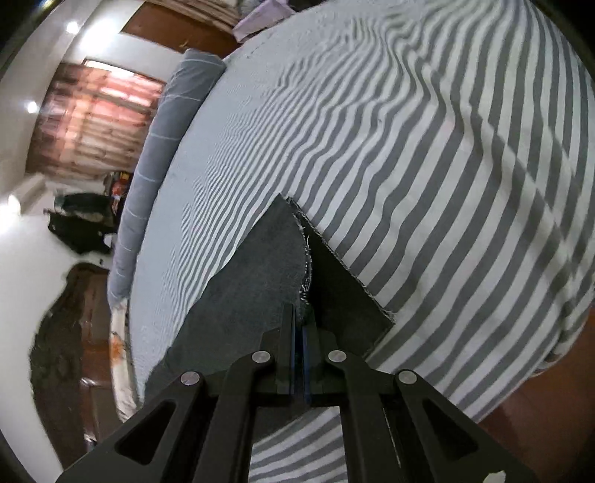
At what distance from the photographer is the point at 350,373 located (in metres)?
0.070

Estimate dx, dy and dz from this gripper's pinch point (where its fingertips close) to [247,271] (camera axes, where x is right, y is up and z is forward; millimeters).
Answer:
(-47, 18, 89)

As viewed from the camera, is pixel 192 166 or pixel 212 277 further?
pixel 192 166

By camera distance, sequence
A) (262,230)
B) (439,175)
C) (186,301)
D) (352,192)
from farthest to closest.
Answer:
(186,301) > (262,230) > (352,192) > (439,175)

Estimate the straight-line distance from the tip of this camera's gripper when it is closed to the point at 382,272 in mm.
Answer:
57

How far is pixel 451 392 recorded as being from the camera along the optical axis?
3.33 inches

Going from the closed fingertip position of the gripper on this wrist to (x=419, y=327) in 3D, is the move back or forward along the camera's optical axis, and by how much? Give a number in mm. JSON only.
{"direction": "back", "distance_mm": 21}

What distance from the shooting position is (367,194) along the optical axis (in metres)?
0.149

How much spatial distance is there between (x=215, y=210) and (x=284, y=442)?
305 millimetres

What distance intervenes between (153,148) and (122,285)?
2.566 ft

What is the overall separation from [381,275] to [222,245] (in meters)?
0.209

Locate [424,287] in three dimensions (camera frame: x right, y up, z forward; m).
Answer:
(0.071, -0.019, 0.111)

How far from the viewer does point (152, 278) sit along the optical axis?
58.4cm

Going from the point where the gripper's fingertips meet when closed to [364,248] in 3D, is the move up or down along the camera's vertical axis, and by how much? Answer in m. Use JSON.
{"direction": "up", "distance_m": 0.039}

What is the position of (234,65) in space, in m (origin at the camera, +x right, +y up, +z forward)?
(-0.232, 0.706, 0.630)

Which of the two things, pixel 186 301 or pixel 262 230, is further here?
pixel 186 301

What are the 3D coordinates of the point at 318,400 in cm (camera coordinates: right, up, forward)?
(0.8, -5.0, 6.6)

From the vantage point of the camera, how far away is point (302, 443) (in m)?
0.145

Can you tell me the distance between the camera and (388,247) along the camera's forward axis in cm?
13.2

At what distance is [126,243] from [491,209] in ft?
4.282

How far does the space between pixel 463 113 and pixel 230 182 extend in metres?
0.291

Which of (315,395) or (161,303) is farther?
(161,303)

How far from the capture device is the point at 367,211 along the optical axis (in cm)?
14.8

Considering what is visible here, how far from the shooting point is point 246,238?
23.5 cm

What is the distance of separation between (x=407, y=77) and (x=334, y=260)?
165mm

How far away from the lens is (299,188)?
0.655 feet

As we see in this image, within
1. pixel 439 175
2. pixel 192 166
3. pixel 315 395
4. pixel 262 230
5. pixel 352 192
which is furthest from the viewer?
pixel 192 166
